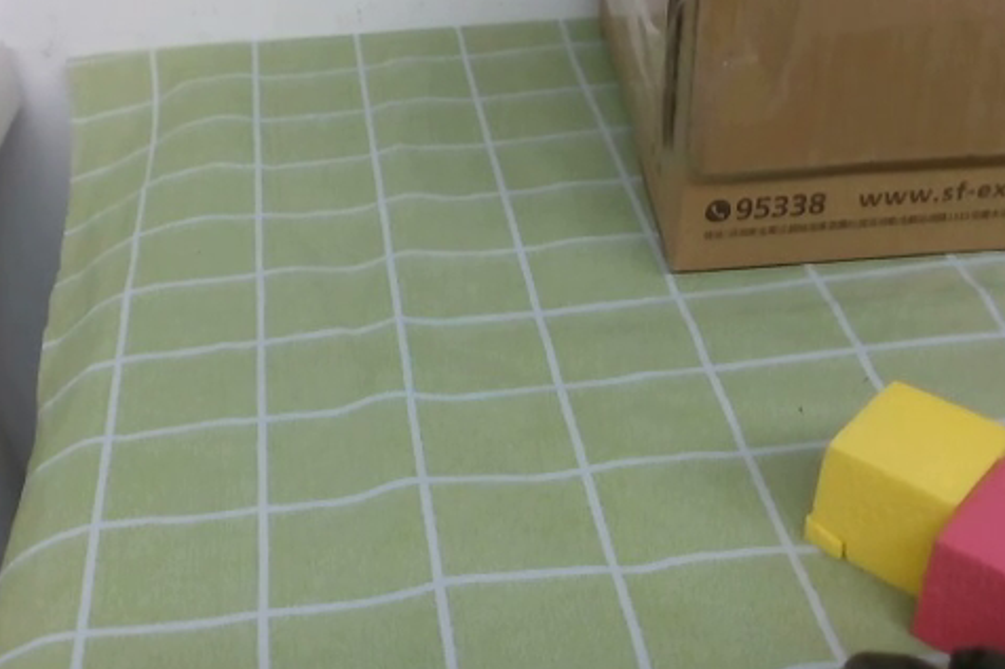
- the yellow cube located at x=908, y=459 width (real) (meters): 0.033
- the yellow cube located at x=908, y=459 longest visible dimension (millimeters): 49
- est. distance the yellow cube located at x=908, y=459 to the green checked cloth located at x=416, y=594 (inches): 5.2
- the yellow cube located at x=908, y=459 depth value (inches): 12.7
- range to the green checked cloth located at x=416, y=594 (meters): 0.341
